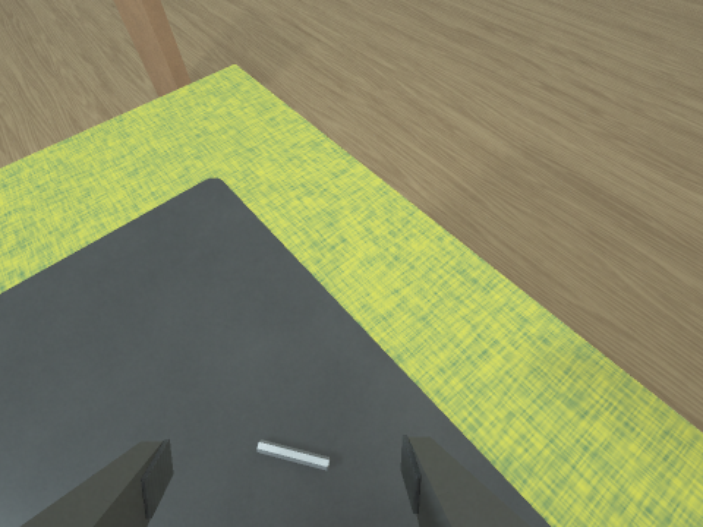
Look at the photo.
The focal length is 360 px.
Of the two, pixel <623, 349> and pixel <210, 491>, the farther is pixel <623, 349>.
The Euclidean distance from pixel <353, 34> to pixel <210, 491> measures 202.2 centimetres.
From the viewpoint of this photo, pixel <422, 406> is 23.4 centimetres away.
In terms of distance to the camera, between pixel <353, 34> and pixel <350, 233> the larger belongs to pixel <353, 34>.
